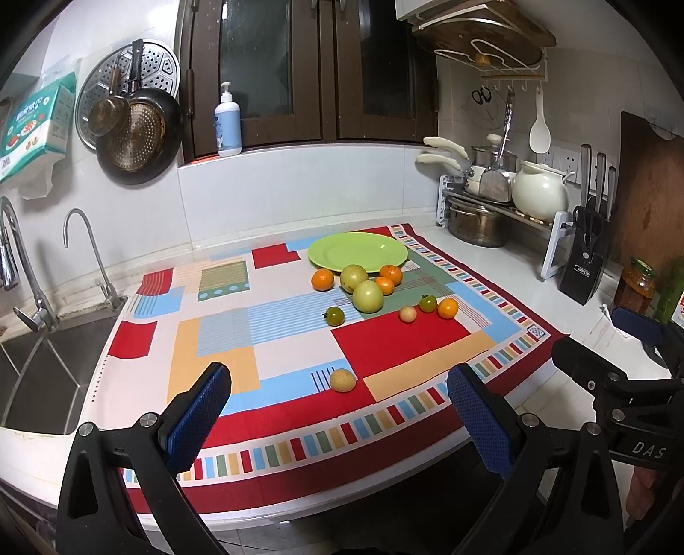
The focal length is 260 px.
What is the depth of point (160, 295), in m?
0.468
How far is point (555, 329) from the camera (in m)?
0.340
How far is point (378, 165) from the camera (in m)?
0.649
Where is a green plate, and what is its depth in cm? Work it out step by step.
Location: (371, 251)
Edges: (308, 250), (407, 253)
Apparent size = sqrt((407 - 308)^2 + (253 - 250)^2) = 99 px
True size ≈ 22.1 cm
Depth = focal length * true size / apparent size = 260 * 22.1 / 99 = 58.0 cm
